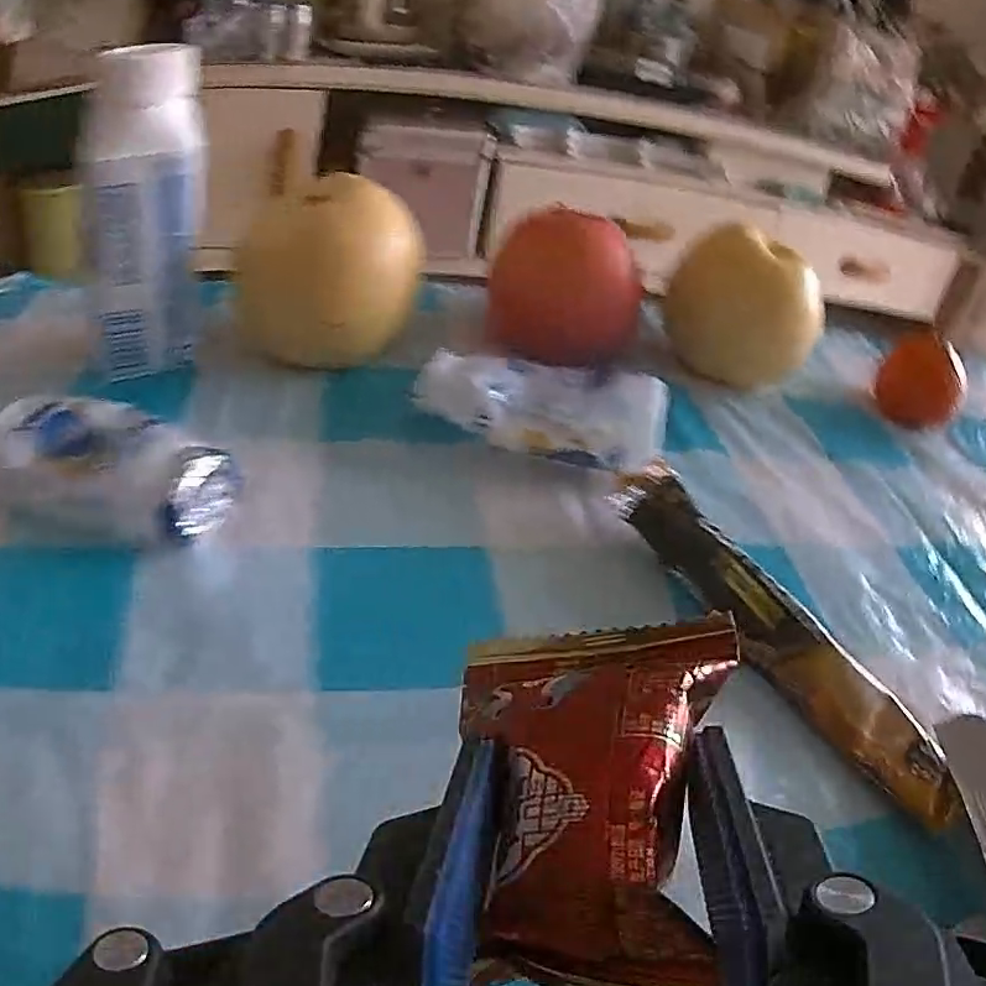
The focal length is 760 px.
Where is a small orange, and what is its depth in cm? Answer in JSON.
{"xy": [919, 380], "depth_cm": 37.2}
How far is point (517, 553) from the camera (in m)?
0.24
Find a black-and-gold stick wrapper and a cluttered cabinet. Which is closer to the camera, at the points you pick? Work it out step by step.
Black-and-gold stick wrapper: pixel (793, 646), depth ≈ 22.4 cm
Cluttered cabinet: pixel (608, 163), depth ≈ 122.0 cm
Compare the depths: 22.4 < 122.0
Answer: black-and-gold stick wrapper
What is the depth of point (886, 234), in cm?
145.8
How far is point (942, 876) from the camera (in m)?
0.18
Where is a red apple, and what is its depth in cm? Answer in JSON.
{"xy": [564, 287], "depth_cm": 31.1}
